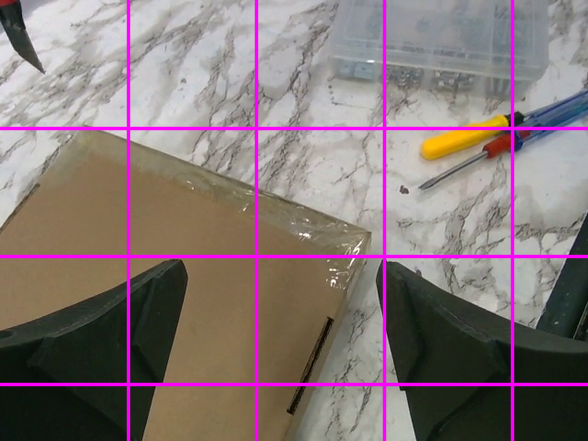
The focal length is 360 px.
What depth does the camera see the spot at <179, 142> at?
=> 373 mm
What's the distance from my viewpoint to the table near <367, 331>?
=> 280 mm
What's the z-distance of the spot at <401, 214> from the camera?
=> 318 mm
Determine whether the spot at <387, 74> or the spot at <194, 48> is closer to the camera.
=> the spot at <387, 74>
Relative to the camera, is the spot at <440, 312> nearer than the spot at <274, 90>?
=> yes
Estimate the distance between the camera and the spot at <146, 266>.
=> 249 mm
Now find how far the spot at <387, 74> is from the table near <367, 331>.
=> 260 mm
